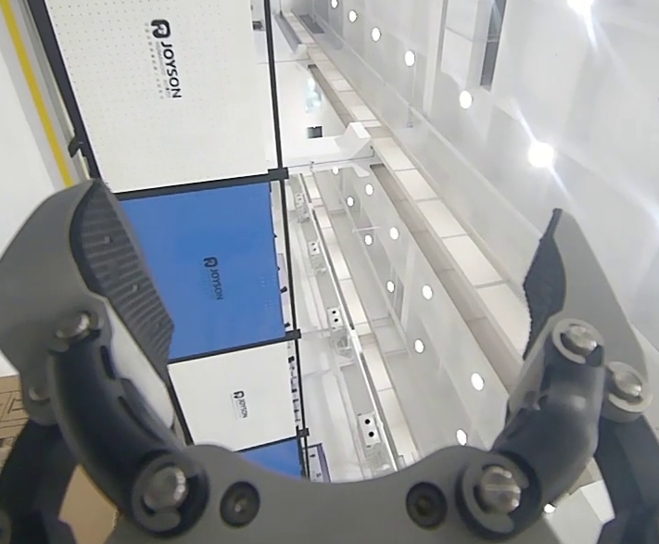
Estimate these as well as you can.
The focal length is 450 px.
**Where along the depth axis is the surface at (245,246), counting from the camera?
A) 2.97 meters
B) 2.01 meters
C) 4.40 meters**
A

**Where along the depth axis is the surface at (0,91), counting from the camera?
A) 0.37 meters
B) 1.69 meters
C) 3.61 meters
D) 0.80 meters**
B

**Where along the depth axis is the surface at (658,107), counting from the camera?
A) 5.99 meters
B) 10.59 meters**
A

